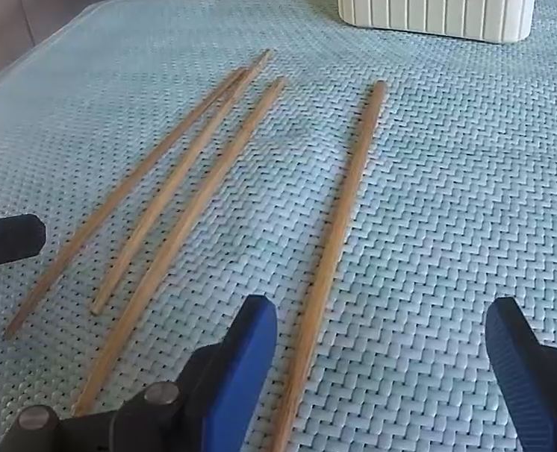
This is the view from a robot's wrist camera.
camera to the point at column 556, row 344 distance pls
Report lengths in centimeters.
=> 13.8
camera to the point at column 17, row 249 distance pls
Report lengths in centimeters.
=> 17.6
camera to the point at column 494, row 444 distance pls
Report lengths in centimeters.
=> 12.1
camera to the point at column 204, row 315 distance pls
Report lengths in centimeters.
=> 17.6
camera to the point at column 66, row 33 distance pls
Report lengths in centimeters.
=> 47.1
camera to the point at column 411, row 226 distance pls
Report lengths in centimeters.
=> 19.1
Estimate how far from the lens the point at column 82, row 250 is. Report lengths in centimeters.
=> 21.4
